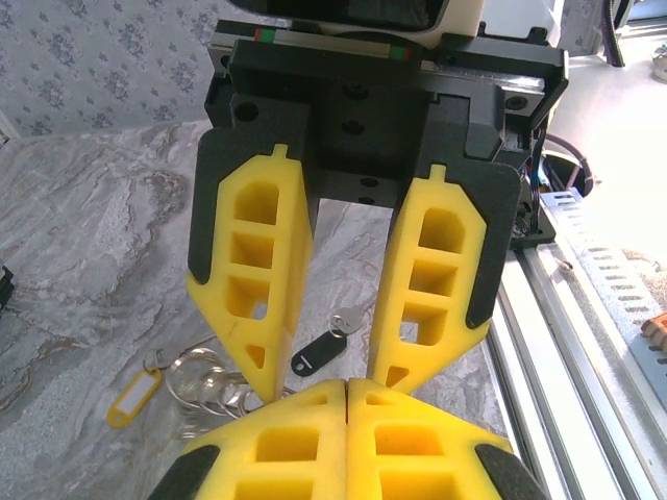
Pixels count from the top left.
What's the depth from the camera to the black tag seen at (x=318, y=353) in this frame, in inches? 12.4 in
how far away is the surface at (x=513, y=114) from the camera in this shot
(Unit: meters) 0.116 m
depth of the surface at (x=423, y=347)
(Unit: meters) 0.100 m
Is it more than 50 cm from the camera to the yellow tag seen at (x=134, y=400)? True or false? false
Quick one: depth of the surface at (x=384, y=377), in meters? 0.100 m
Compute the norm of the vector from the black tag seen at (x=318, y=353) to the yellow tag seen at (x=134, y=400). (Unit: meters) 0.142 m
